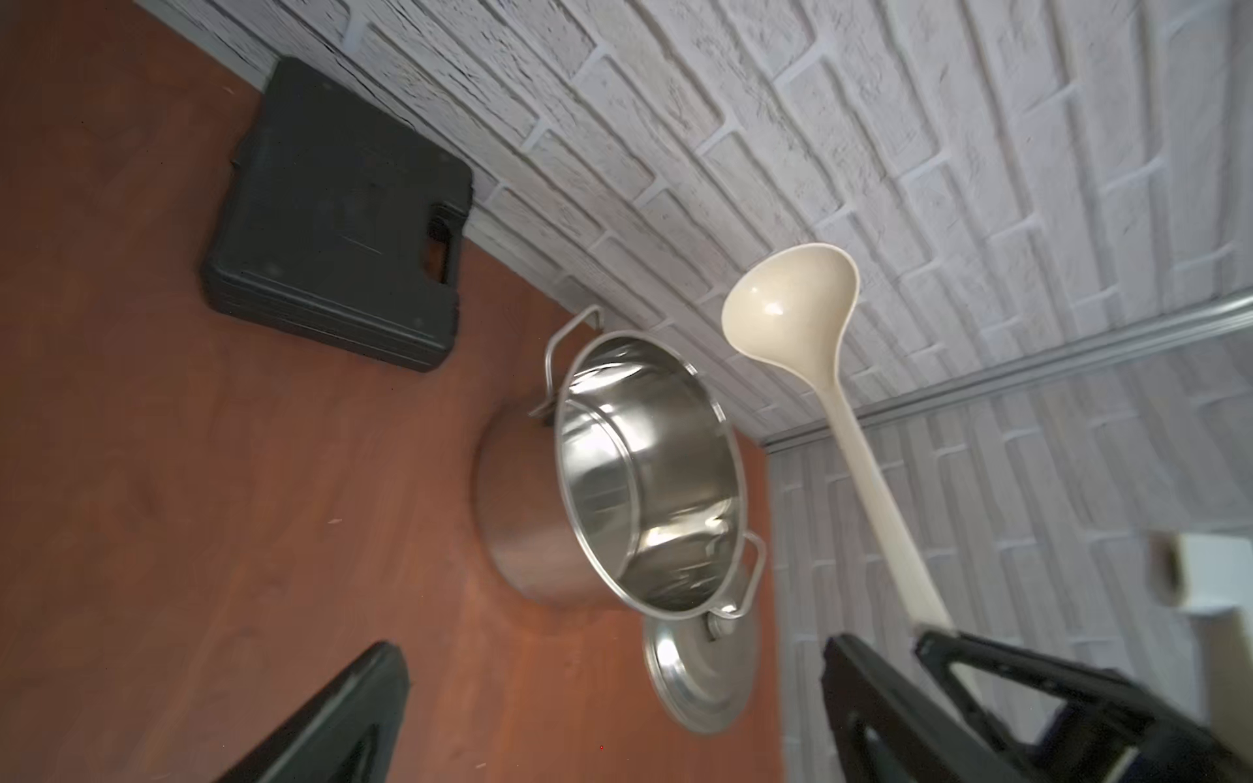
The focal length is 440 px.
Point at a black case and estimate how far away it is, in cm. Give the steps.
Position in the image: (346, 191)
Opposite edges: (316, 339), (384, 113)
Apparent size = √((384 − 316)² + (339 − 113)²) = 236 px
Physical size ≈ 22.7 cm
Depth = focal length × physical size ÷ apparent size = 440 × 22.7 ÷ 236 = 42.3 cm
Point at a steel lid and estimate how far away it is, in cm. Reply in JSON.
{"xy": [702, 650], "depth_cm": 61.4}
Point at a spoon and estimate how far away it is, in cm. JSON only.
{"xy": [793, 297], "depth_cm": 40.6}
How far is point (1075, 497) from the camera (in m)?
0.591
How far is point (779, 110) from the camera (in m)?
0.435
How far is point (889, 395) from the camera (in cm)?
79.0
